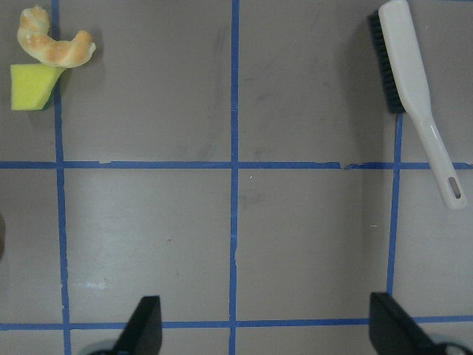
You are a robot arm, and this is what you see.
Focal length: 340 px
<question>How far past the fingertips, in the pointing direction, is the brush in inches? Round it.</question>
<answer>12 inches.</answer>
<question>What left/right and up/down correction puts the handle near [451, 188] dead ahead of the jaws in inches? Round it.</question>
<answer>Right: 10 inches, up: 1 inch.</answer>
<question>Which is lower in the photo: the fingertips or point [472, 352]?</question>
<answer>In the photo, point [472, 352] appears lower than the fingertips.</answer>
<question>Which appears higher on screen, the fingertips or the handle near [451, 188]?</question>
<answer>The handle near [451, 188] is higher in the photo.</answer>
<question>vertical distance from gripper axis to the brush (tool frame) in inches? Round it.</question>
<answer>Up: 9 inches.</answer>
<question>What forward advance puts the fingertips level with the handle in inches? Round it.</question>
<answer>11 inches.</answer>
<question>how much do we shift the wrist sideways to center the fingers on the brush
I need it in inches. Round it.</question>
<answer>Right: 7 inches.</answer>
